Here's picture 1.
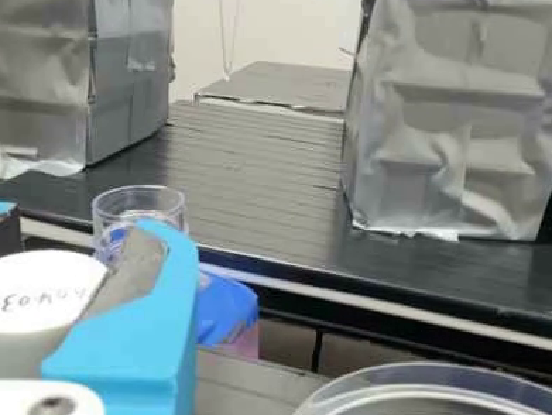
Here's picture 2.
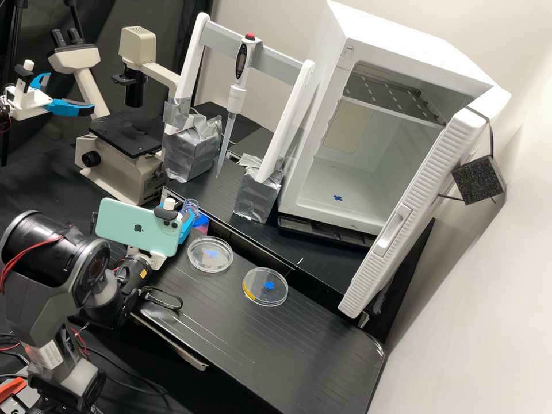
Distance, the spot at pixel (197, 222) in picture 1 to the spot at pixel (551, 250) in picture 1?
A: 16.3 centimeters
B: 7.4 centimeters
A

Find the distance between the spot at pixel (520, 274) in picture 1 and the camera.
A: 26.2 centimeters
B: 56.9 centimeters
A

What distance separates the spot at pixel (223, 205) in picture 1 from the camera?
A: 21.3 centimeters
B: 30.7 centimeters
B

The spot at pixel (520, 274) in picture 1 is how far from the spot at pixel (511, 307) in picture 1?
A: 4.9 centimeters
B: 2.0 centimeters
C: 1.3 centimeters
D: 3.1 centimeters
D

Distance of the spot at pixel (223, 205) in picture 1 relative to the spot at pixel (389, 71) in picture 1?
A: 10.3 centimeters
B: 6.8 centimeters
A

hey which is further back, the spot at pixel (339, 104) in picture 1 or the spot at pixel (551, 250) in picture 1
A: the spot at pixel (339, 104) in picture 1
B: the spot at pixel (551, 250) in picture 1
A

